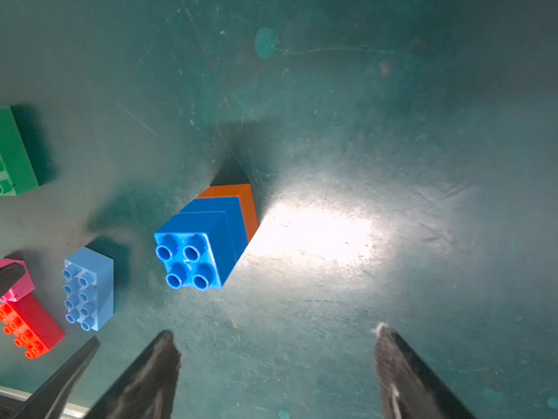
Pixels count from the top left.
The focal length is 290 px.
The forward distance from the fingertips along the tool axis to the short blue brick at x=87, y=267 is 126 millimetres.
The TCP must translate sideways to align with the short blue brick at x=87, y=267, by 155 millimetres left.
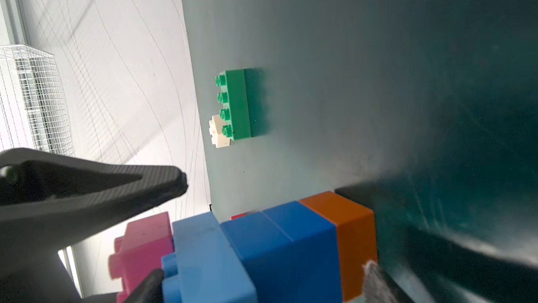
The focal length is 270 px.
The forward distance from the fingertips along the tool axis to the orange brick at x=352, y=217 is 18 millimetres.
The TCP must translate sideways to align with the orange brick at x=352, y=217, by 36 millimetres right.
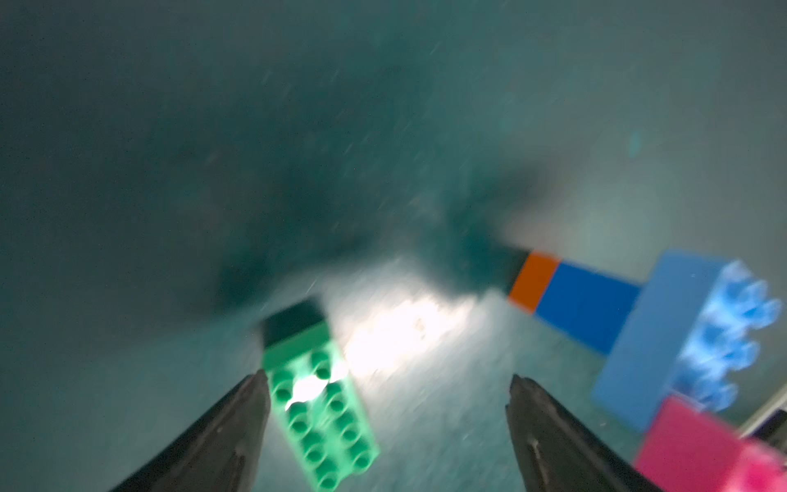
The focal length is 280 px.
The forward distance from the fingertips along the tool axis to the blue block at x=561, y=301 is 44 millimetres.
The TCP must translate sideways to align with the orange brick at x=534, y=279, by 78 millimetres right.
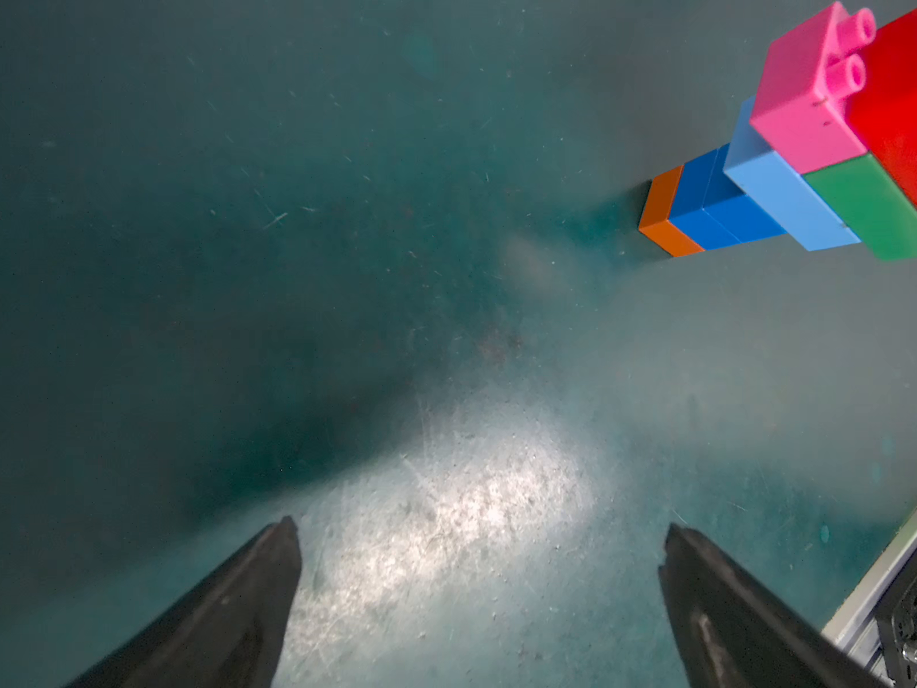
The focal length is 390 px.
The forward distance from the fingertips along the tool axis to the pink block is 61 millimetres.
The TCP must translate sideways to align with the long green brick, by 117 millimetres right.
